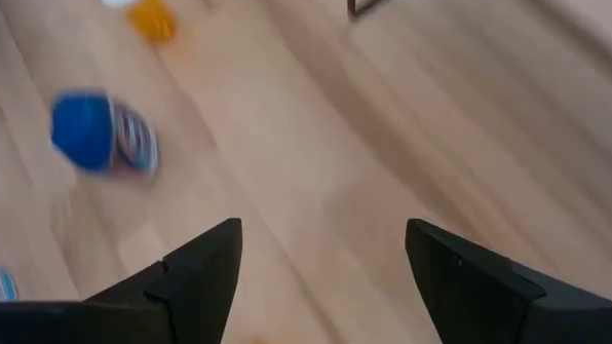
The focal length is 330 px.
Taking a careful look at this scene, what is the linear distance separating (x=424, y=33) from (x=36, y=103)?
42.4 cm

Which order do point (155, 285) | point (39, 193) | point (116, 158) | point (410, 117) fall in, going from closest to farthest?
1. point (155, 285)
2. point (116, 158)
3. point (410, 117)
4. point (39, 193)

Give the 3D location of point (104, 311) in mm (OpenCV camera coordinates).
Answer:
(-25, 17, 40)

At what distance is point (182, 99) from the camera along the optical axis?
33.8cm

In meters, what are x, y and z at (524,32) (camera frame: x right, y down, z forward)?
(0.200, -0.128, 0.309)

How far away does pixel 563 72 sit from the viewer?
0.967 feet

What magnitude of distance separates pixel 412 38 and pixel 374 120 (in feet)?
0.301

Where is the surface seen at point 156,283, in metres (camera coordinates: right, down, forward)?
(-0.028, 0.021, 0.062)

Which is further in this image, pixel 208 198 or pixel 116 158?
pixel 208 198

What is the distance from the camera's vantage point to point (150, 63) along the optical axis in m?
0.355

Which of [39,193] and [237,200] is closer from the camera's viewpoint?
[237,200]

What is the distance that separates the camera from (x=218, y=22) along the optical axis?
14.03 inches

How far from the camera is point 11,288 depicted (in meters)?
0.309

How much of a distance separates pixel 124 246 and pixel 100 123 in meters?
0.124

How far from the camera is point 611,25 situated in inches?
11.81

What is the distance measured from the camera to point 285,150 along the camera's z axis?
310 mm

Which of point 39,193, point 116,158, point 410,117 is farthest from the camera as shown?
point 39,193

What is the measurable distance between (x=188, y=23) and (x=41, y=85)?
185mm

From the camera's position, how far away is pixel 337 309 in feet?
0.887

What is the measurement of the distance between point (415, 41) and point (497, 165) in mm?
137

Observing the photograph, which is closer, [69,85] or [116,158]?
[116,158]

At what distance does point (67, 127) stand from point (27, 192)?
0.522ft

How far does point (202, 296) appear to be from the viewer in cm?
7.1
